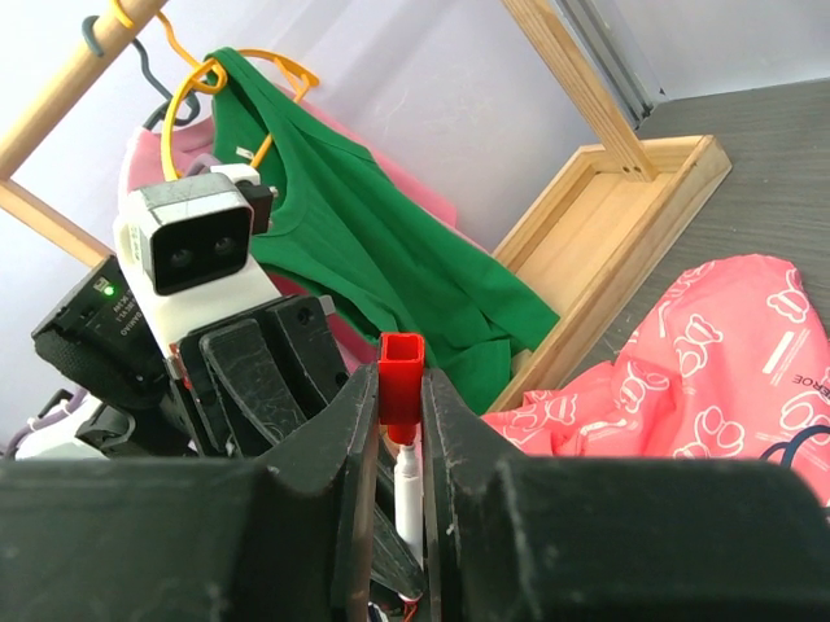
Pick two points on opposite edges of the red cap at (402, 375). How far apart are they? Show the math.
Real size ≈ 3.1 cm
Endpoints: (402, 333), (402, 443)
Apparent size = 443 − 333 = 110 px
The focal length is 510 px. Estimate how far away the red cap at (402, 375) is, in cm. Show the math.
Depth = focal length × real size ÷ apparent size = 510 × 3.1 ÷ 110 = 14.4 cm
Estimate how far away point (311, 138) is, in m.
0.56
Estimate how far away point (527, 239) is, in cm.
78.5
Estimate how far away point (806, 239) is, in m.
0.48
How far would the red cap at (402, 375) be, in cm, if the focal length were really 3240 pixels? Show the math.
Depth = focal length × real size ÷ apparent size = 3240 × 3.1 ÷ 110 = 91.3 cm
